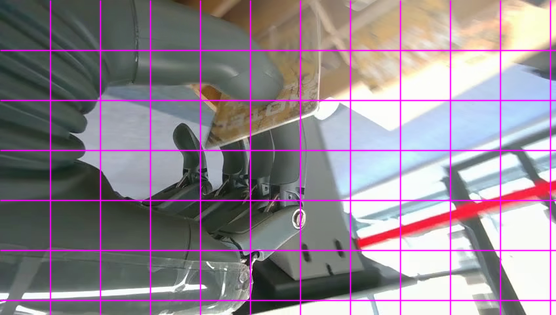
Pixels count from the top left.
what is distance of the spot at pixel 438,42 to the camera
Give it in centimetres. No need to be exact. 16 centimetres.
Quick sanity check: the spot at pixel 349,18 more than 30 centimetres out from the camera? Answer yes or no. No.
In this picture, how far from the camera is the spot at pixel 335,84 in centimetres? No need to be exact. 19 centimetres.
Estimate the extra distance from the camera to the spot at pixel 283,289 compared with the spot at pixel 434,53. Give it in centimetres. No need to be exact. 47 centimetres.
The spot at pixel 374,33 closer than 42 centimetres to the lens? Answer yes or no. Yes.
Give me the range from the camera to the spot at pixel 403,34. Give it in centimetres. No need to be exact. 17 centimetres.
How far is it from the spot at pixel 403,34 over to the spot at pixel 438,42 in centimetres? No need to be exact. 2 centimetres.
